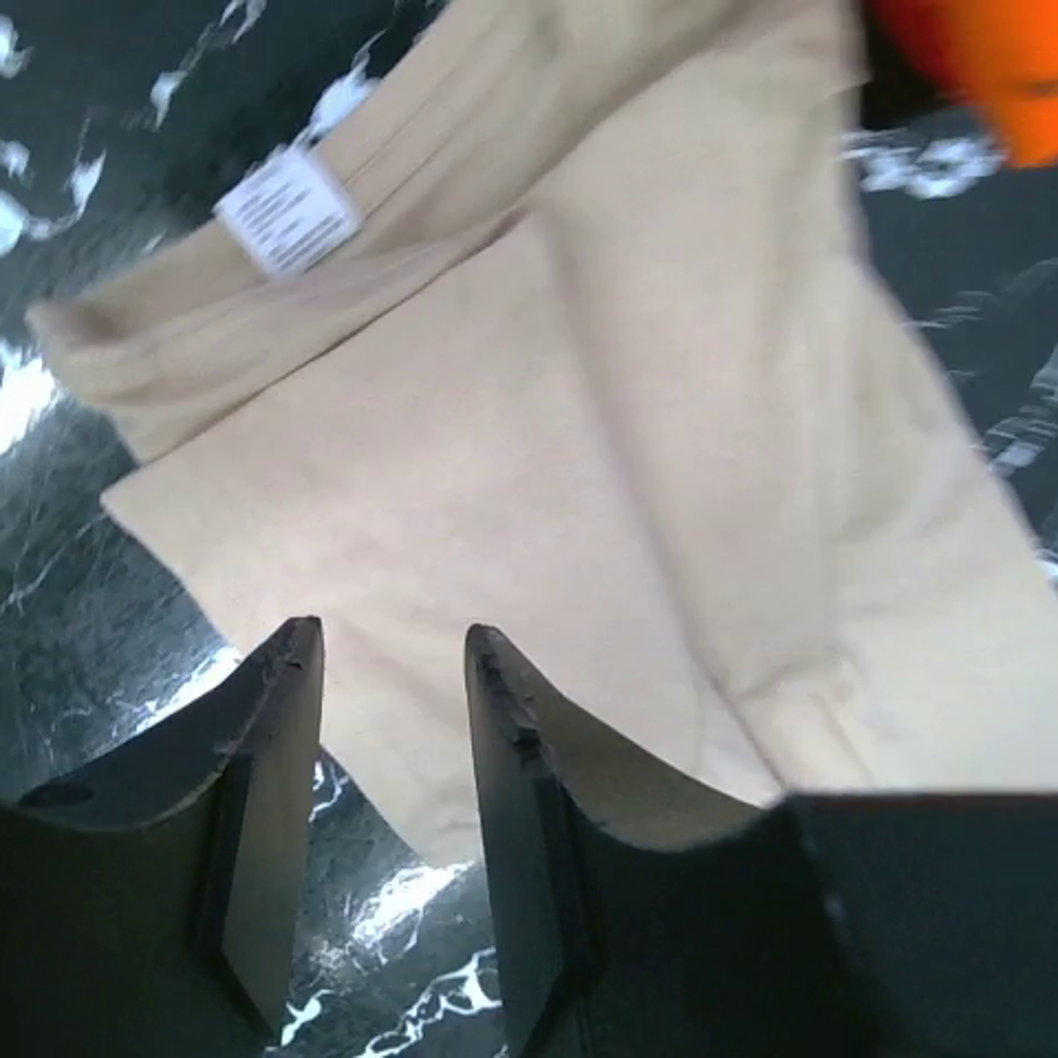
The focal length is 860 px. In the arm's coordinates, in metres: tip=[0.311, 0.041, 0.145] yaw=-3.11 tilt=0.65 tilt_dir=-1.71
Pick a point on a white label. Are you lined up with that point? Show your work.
White label: at (292, 214)
Spot straight below the gripper: (344, 510)
Gap right in the picture ≈ -0.015 m
Gap up in the picture ≈ 0.088 m
Picture right, in the arm's axes = (cos(yaw), sin(yaw)) = (cos(-3.11), sin(-3.11)) = (-1.000, -0.032)
Picture up, in the arm's axes = (-sin(yaw), cos(yaw)) = (0.032, -1.000)
Move = gap right · picture right + gap up · picture up = -0.015 · (-1.000, -0.032) + 0.088 · (0.032, -1.000) = (0.018, -0.088) m
Goal = tip + move = (0.311, 0.041) + (0.018, -0.088) = (0.329, -0.047) m
Length of the move = √(0.018² + (-0.088)²) = 0.090 m
Lined up (within 0.02 m)? 0.090 ≥ 0.02, so no
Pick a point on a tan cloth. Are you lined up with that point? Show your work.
Tan cloth: at (605, 406)
Spot straight below the gripper: (344, 510)
Gap right in the picture ≈ 0.084 m
Gap up in the picture ≈ 0.032 m
Picture right, in the arm's axes = (cos(yaw), sin(yaw)) = (cos(-3.11), sin(-3.11)) = (-1.000, -0.032)
Picture up, in the arm's axes = (-sin(yaw), cos(yaw)) = (0.032, -1.000)
Move = gap right · picture right + gap up · picture up = 0.084 · (-1.000, -0.032) + 0.032 · (0.032, -1.000) = (-0.083, -0.035) m
Goal = tip + move = (0.311, 0.041) + (-0.083, -0.035) = (0.228, 0.006) m
Length of the move = √((-0.083)² + (-0.035)²) = 0.090 m
Lined up (within 0.02 m)? 0.090 ≥ 0.02, so no
